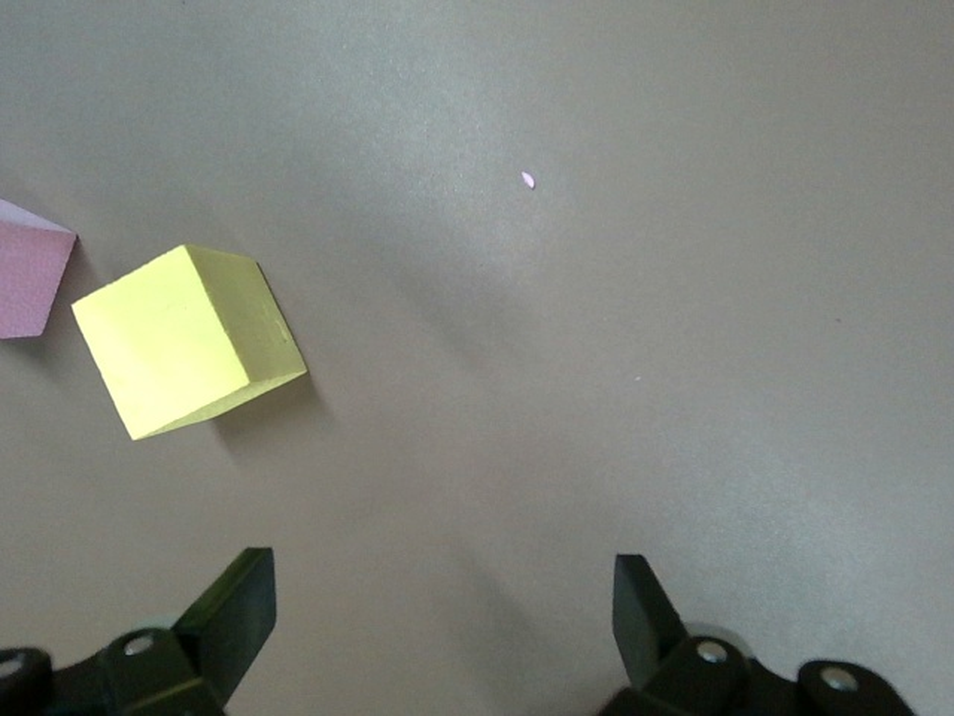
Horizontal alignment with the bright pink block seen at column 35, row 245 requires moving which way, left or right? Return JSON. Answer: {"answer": "left"}
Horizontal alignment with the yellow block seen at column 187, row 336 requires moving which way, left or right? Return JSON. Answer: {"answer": "left"}
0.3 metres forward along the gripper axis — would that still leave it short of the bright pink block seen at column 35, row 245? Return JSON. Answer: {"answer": false}
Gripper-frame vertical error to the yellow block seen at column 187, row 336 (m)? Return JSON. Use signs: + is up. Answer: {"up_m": 0.067}
